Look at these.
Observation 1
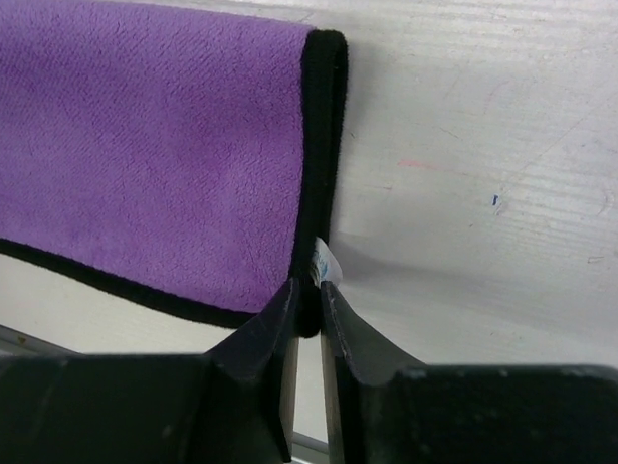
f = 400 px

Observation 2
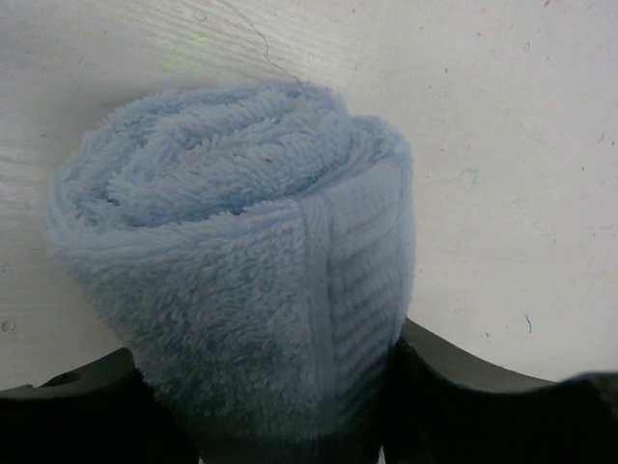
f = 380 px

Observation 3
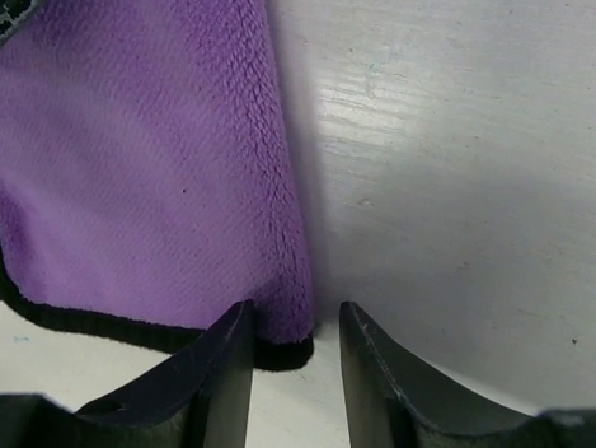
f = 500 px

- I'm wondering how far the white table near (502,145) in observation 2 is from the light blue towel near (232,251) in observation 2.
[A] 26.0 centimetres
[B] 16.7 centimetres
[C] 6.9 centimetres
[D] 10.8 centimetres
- [B]
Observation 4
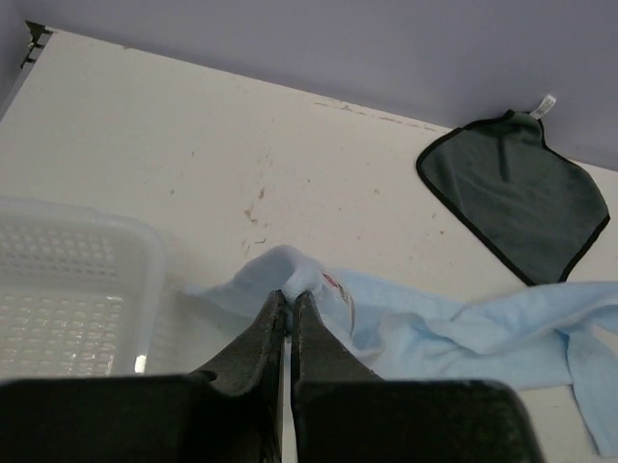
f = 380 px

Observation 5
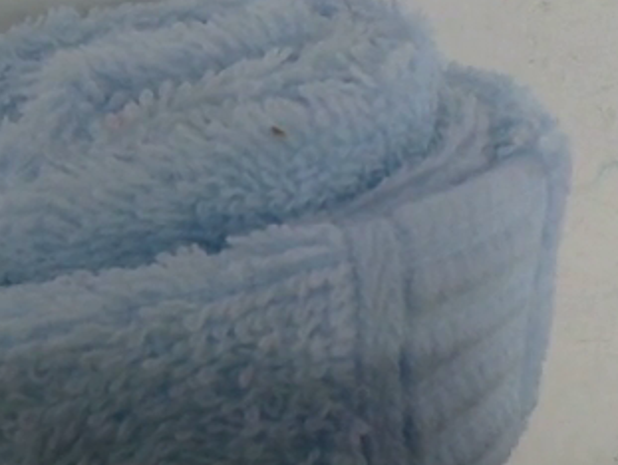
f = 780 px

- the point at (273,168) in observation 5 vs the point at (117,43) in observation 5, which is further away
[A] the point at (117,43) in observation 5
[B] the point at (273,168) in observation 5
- [A]
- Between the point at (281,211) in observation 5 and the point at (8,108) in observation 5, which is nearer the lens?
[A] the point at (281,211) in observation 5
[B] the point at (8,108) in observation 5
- [A]
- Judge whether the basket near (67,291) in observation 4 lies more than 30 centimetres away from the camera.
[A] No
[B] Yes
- [B]
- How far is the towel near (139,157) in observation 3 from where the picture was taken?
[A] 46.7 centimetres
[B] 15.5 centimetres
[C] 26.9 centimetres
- [B]
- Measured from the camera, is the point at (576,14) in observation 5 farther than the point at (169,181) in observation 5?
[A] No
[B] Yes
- [B]
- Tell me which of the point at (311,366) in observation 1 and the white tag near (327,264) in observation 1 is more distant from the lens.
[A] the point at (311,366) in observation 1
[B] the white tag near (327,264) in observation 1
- [A]
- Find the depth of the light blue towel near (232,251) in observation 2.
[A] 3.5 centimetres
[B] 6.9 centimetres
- [B]
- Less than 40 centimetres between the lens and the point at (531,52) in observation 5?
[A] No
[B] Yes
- [B]
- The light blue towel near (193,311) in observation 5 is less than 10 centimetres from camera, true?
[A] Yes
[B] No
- [A]
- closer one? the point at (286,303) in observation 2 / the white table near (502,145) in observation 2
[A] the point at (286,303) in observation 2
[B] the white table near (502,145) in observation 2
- [A]
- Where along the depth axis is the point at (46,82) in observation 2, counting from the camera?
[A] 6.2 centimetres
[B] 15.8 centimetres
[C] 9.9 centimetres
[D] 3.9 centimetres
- [C]
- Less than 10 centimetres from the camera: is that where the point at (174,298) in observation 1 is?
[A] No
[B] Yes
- [A]
